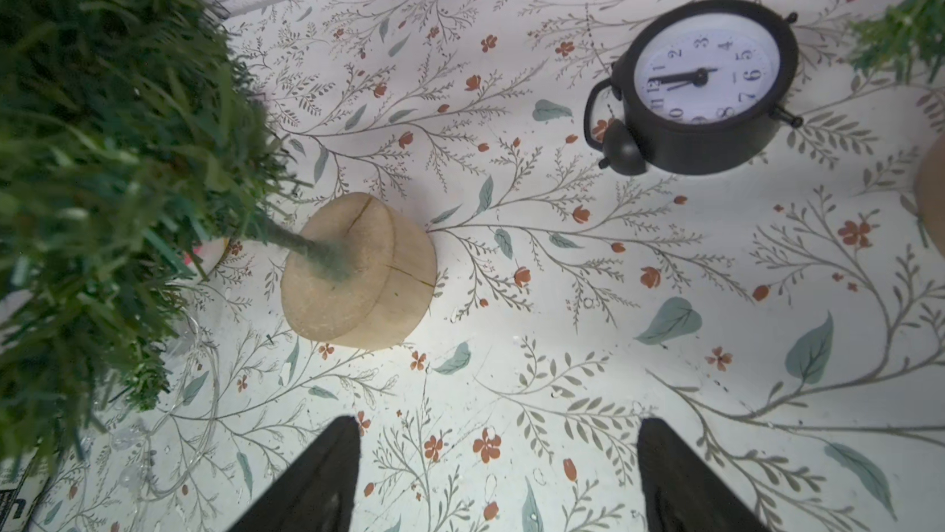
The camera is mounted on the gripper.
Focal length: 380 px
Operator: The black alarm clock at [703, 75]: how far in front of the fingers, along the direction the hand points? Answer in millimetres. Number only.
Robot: 163
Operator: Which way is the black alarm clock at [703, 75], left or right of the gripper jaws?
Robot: right
